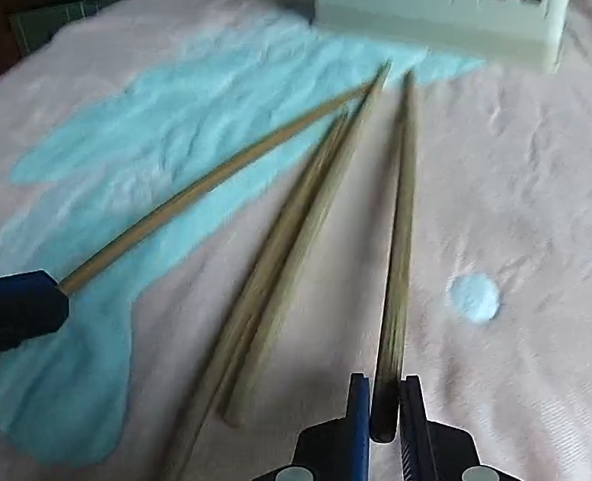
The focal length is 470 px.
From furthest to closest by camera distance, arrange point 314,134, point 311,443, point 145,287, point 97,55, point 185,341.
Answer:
point 97,55 > point 314,134 > point 145,287 > point 185,341 > point 311,443

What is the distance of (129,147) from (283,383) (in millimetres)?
180

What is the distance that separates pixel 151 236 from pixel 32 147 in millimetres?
160

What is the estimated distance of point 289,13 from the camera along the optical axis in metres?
0.383

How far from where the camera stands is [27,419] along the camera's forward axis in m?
0.153

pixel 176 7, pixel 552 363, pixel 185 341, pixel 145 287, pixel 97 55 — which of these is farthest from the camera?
pixel 176 7

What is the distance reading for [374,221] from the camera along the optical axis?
19.5cm

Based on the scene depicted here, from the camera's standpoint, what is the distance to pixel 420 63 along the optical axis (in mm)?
287

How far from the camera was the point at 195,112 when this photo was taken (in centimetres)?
27.8

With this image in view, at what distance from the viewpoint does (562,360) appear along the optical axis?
0.137 m

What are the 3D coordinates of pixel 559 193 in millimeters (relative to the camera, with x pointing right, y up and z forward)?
(120, 24, 191)

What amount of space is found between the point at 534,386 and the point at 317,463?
8.7cm

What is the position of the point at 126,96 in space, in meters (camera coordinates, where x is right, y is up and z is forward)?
(-0.124, 0.103, 0.312)

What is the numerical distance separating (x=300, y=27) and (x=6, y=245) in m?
0.270

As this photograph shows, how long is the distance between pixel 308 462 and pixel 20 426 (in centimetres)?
13.2

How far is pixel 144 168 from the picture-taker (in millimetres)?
247

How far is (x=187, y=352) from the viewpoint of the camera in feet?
0.540

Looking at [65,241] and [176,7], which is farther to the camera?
[176,7]

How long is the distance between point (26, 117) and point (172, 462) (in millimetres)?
316

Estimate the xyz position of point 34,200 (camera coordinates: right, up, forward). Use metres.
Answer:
(-0.156, 0.025, 0.246)

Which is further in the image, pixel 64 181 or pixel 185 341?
pixel 64 181

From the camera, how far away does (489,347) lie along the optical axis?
0.480 ft

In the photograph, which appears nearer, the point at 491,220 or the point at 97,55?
the point at 491,220
